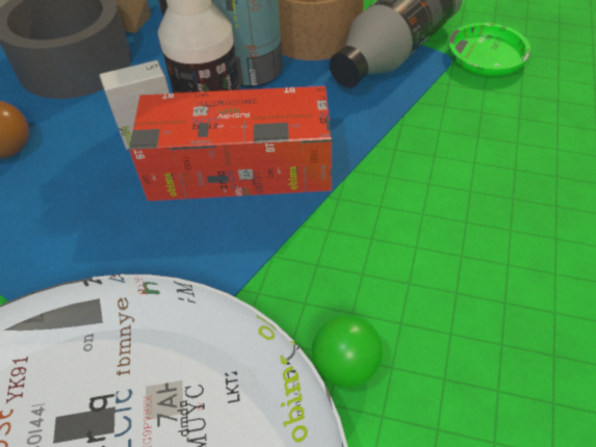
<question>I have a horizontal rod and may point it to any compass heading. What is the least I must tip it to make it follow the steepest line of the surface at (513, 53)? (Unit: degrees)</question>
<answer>1°</answer>
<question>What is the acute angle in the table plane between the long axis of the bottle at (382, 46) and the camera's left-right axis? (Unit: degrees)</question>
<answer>52°</answer>
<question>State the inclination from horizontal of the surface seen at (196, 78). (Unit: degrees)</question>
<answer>90°</answer>
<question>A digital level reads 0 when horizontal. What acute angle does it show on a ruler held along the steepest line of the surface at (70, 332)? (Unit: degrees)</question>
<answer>25°</answer>
